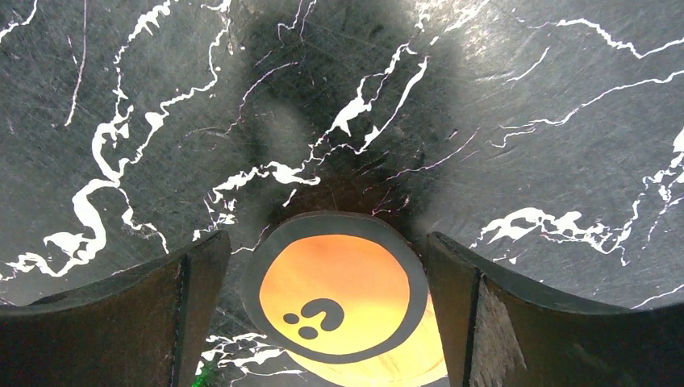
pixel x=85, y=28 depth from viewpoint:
0.123 metres
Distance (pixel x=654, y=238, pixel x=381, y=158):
0.133 metres
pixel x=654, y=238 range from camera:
0.159 metres
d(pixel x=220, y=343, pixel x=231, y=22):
0.190 metres
